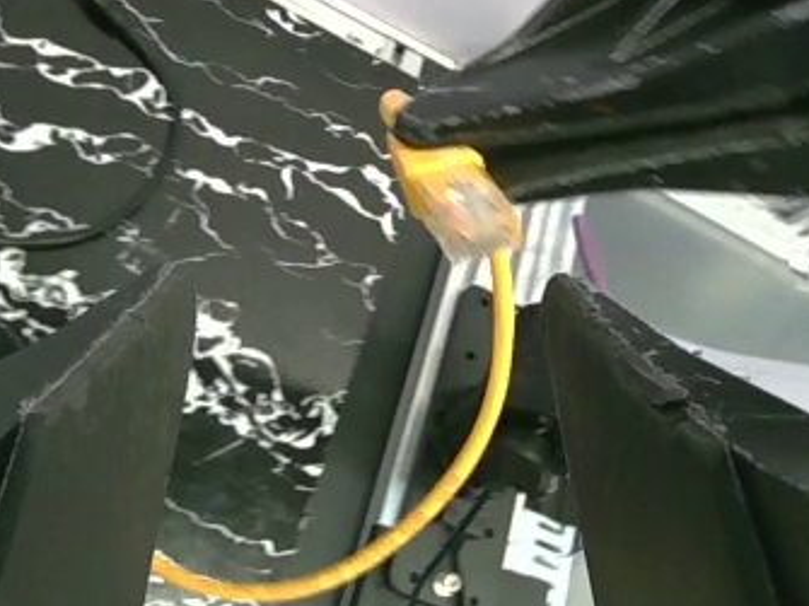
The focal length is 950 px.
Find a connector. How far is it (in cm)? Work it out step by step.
Position in the image: (455, 194)
Opposite edges: (407, 199), (477, 153)
Span in the image = sqrt((477 - 407)^2 + (199 - 153)^2) = 84 px
Actual span ≈ 1.5 cm
Depth = focal length * actual span / span in the image = 950 * 1.5 / 84 = 17.0 cm
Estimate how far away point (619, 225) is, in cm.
72.1
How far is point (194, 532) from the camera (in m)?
0.504
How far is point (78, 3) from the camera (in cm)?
60.5
